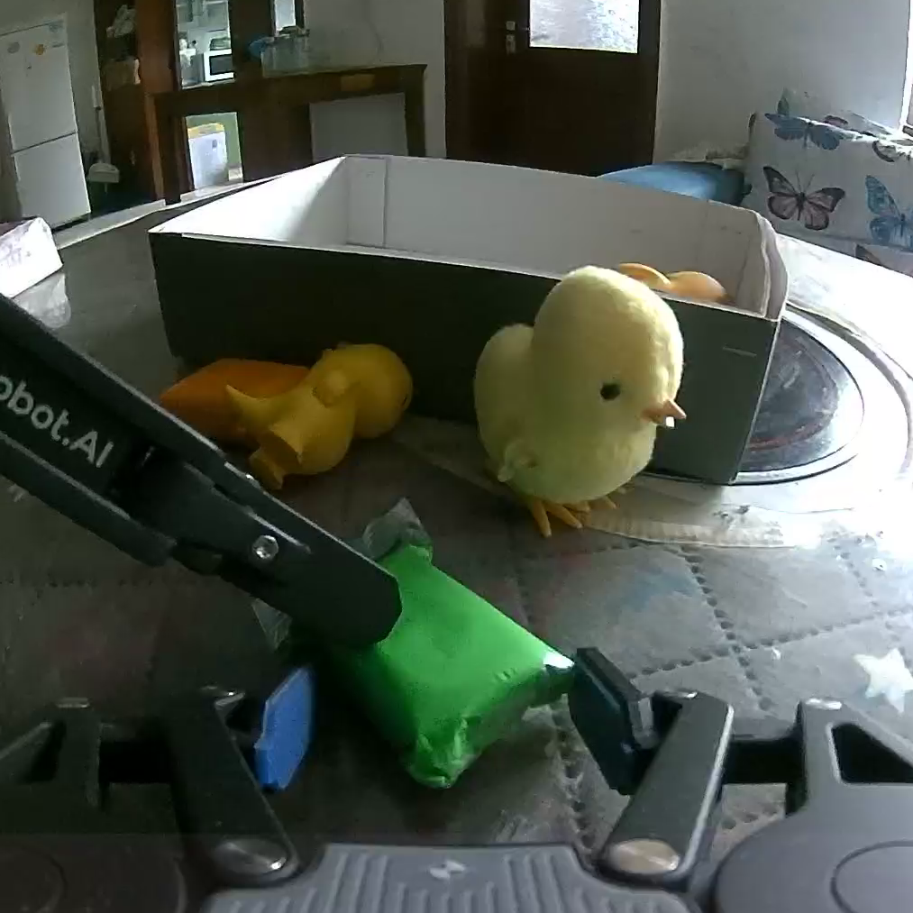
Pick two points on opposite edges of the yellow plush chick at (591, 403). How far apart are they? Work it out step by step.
Actual size ~ 5.6 cm
Opposite edges: (528, 327), (644, 467)
Apparent size = sqrt((644 - 528)**2 + (467 - 327)**2) = 182 px
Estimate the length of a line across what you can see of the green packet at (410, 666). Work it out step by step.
Actual size ~ 3.9 cm
Opposite edges: (366, 713), (478, 596)
Apparent size = sqrt((478 - 366)**2 + (713 - 596)**2) = 162 px
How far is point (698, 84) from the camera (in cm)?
165.3
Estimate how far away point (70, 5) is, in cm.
297.7
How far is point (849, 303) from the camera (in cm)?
41.7
